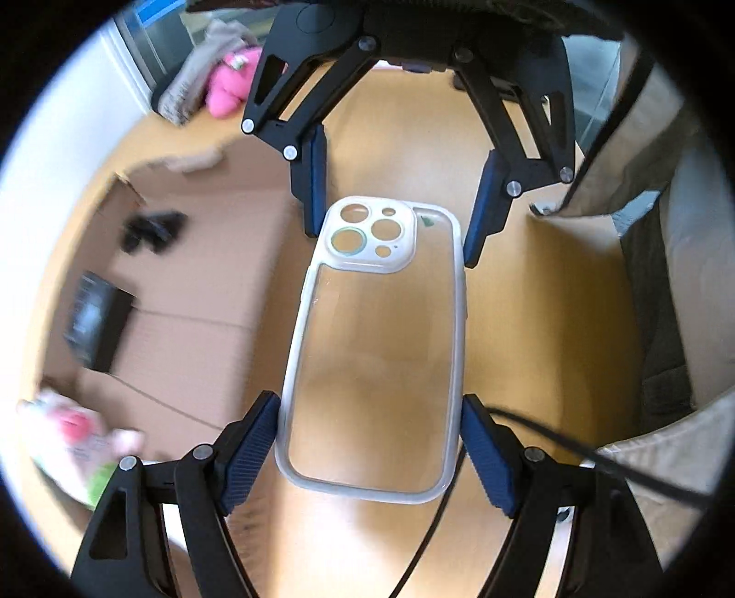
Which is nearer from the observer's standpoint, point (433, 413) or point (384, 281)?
point (433, 413)

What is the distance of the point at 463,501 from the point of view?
16.2 cm

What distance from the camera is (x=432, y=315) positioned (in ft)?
0.686

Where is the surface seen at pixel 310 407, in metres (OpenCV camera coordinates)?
(-0.041, 0.064, 0.194)

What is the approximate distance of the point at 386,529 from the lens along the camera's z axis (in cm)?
15.9

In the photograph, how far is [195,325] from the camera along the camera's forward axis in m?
0.218

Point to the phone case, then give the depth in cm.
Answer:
(375, 349), 20.5 cm

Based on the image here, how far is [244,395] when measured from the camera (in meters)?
0.199

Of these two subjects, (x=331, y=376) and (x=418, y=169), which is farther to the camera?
(x=418, y=169)

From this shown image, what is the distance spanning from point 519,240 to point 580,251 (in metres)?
0.074

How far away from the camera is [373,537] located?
0.158 m

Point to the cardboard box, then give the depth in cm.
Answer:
[183, 294], 22.9 cm

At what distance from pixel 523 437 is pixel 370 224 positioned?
0.592 feet

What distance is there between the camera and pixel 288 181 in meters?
0.266

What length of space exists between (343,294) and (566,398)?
7.89 inches

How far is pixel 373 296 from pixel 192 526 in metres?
0.193

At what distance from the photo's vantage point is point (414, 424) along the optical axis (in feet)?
0.607

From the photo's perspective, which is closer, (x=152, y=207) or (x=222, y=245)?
(x=222, y=245)

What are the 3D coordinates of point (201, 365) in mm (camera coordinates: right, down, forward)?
(-141, 40, 207)
